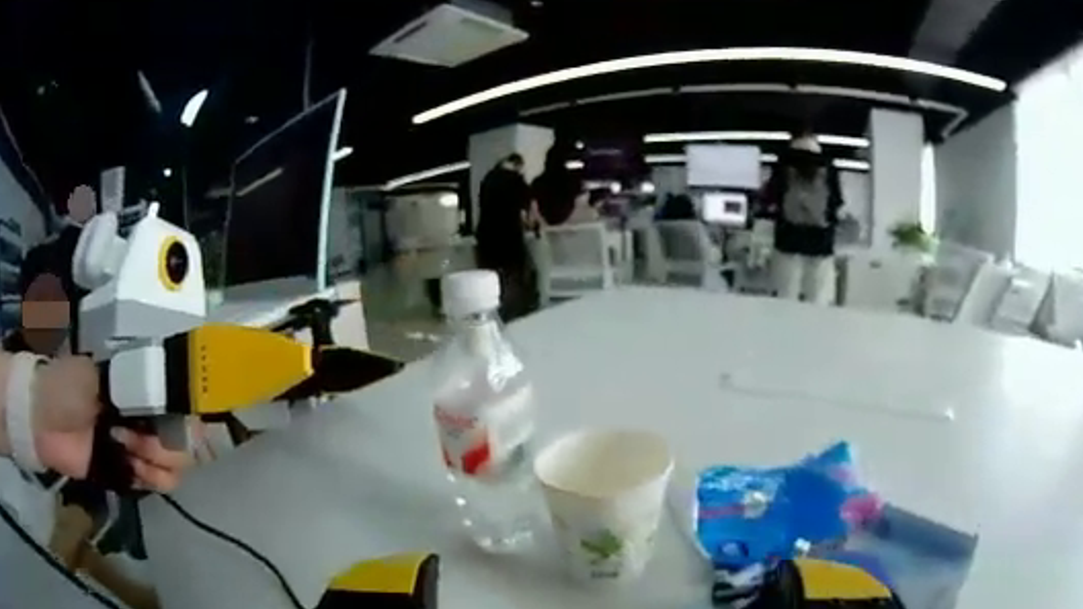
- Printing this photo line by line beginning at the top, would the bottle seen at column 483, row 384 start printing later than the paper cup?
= no
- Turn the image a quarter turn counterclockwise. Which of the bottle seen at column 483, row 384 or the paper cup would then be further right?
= the paper cup
